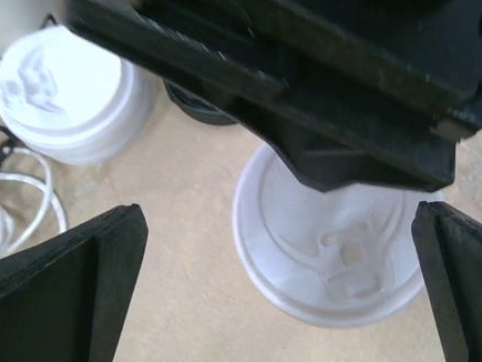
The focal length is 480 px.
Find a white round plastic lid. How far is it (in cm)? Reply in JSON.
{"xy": [59, 73], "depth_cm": 30.8}
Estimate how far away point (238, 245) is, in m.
0.191
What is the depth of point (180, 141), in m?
0.334
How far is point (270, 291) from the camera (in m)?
0.183
